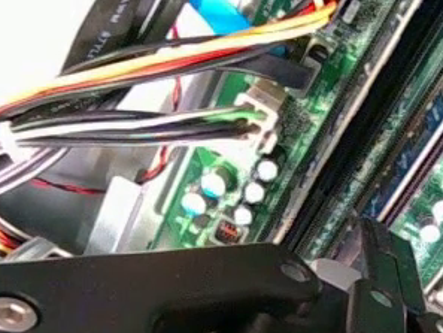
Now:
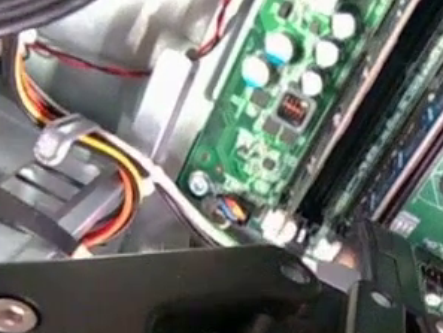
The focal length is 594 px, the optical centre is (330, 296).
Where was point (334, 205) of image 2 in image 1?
hidden
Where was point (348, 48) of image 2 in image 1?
[275, 182]
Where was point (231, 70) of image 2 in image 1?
[175, 194]
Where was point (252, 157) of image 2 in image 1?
hidden
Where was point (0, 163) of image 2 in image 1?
out of view
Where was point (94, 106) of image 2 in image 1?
[56, 216]
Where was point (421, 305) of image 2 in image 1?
on the gripper
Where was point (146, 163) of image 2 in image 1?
hidden
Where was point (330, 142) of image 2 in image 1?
hidden
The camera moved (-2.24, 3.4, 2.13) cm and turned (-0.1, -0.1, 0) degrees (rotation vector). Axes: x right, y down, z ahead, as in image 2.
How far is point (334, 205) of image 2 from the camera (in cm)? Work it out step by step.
Match in image 1: hidden, so can't triangulate
Depth by eye ≈ 19.2 cm
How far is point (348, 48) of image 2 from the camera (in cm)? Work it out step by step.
Match in image 1: (275, 182)
Lens distortion: small
Corrected for the turn = (275, 182) rotated by (0.1, 0.1, 0) degrees = (276, 181)
Disparity in y = 181 - 48 = 133 px
Pixels from centre = 181 - 296 = -115 px
Depth = (focal length × move down - pixels from centre × move ahead) / disparity = (594 × 3.4 - (-115) × 2.13) / 133 = (2019.6 - (-244.95)) / 133 = 2264.55 / 133 = 17.0 cm
